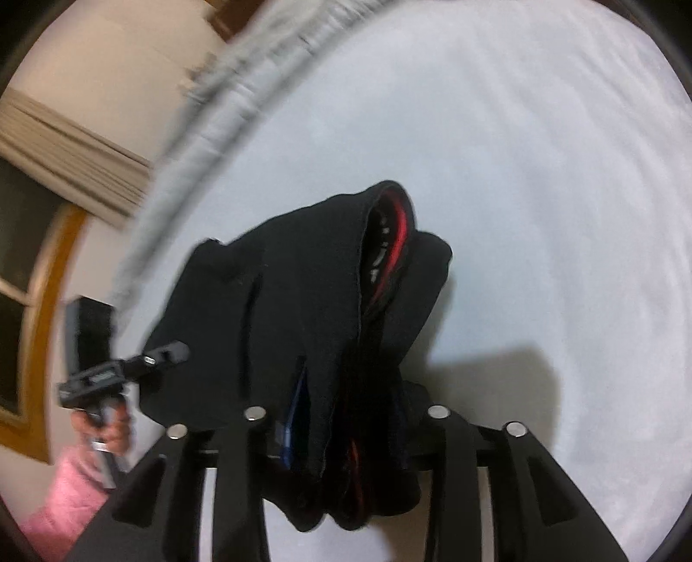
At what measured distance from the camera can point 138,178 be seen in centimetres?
95.0

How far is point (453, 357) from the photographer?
143mm

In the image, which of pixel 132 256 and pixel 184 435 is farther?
pixel 132 256

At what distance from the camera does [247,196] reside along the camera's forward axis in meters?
0.39

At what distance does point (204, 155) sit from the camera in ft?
1.71

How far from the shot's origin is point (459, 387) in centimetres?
13.5

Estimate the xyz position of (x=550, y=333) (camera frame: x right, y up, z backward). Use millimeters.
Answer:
(111, -21, -112)

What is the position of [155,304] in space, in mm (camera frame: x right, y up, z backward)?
(-410, -22, -468)

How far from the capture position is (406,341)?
0.12 m

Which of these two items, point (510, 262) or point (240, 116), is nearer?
point (510, 262)

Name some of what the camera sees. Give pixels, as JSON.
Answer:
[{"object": "grey quilt", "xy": [225, 87]}]

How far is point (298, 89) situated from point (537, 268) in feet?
2.12

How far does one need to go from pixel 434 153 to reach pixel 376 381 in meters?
0.20

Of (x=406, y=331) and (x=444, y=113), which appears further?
(x=444, y=113)

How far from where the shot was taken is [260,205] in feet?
1.16

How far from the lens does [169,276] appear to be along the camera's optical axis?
1.539 ft

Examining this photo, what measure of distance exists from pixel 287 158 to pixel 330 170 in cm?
11.9

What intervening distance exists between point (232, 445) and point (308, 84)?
0.67m
